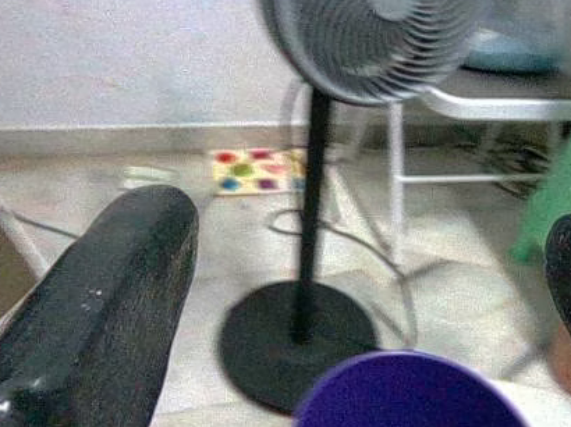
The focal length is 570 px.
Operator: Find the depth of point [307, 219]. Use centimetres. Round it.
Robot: roughly 86 centimetres
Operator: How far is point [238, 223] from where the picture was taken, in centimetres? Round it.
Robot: roughly 127 centimetres
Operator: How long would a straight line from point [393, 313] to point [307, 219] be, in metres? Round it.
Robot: roughly 0.35 metres
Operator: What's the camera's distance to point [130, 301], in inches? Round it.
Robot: roughly 3 inches
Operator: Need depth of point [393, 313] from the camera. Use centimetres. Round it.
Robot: roughly 109 centimetres
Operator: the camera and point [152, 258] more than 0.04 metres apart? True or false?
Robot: true
